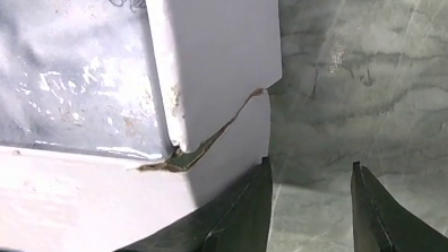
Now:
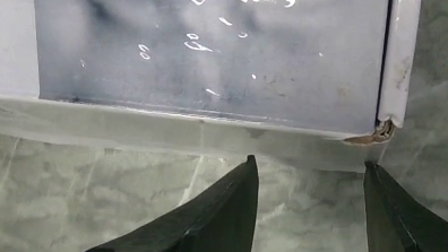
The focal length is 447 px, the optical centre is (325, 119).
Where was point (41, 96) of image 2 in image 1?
out of view
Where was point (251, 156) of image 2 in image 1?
hidden
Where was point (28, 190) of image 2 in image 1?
hidden
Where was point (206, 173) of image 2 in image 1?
hidden
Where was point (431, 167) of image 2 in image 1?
[366, 12]
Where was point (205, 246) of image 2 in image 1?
on the gripper
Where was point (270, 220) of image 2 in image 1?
hidden
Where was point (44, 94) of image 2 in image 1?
out of view
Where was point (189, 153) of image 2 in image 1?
hidden
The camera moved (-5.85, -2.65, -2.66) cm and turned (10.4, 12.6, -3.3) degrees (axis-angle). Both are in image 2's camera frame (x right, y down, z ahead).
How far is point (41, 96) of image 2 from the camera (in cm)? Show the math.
Match in image 1: out of view, so can't triangulate
Depth by eye ≈ 10.8 cm
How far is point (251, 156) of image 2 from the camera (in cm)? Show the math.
Match in image 1: hidden, so can't triangulate
Depth by eye ≈ 15.9 cm
